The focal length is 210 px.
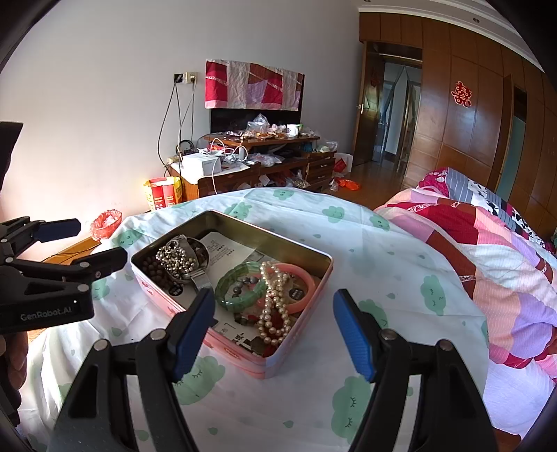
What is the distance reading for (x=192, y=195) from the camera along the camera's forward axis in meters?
1.224

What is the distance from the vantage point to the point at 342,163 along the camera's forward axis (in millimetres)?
2513

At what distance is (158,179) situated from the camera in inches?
50.61

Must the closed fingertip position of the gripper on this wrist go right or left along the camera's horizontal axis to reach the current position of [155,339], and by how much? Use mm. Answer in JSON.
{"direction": "left", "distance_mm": 47}

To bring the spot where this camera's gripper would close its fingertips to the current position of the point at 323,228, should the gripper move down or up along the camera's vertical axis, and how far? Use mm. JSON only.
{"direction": "up", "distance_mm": 52}

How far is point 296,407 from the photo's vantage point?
13.9 cm

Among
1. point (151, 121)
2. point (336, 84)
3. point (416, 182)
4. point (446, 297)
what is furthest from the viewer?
point (416, 182)

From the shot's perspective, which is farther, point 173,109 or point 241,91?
point 241,91

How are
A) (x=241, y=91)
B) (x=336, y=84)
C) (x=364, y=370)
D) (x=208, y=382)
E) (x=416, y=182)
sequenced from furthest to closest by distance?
(x=416, y=182) → (x=336, y=84) → (x=241, y=91) → (x=208, y=382) → (x=364, y=370)

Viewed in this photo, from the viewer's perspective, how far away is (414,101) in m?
2.725

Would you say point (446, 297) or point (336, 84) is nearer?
point (446, 297)

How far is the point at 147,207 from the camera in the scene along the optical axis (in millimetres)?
1376

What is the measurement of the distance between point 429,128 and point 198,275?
308.7cm

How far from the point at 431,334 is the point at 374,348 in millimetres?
209

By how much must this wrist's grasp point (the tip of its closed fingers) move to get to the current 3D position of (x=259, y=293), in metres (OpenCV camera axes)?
(-0.014, 0.022, 0.086)

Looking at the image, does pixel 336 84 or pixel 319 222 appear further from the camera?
pixel 336 84

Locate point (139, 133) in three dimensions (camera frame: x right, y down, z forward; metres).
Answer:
(-0.867, -0.677, 1.080)

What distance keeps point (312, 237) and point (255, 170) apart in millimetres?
1103

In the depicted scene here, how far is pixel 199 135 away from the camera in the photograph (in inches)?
54.08

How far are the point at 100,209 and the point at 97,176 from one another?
23.7cm

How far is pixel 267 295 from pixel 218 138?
1.360 metres

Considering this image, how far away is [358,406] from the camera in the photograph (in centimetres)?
13.4

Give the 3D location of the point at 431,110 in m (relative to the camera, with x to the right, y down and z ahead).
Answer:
(2.043, -1.630, 1.786)

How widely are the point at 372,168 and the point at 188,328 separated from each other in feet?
12.571

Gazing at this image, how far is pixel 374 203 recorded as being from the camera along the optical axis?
1.995m

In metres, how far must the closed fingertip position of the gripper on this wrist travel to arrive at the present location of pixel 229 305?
0.096

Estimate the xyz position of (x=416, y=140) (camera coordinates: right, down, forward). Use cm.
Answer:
(195.1, -130.2, 216.3)
